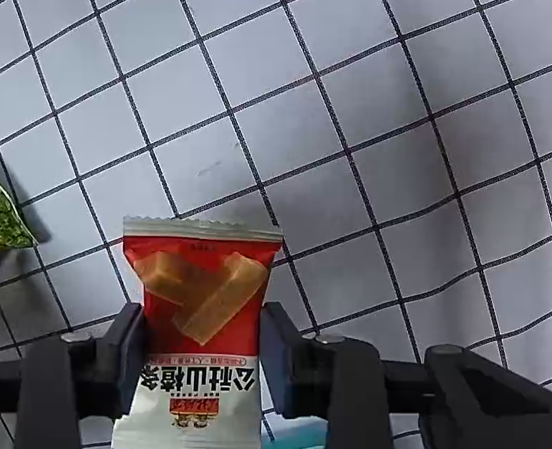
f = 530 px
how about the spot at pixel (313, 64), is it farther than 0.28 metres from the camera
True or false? false
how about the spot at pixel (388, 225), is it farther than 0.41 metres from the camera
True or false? false
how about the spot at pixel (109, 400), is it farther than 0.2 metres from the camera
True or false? false
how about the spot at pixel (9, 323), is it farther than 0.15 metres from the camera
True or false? true
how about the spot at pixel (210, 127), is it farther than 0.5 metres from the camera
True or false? false
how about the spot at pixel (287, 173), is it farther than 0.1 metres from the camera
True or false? true
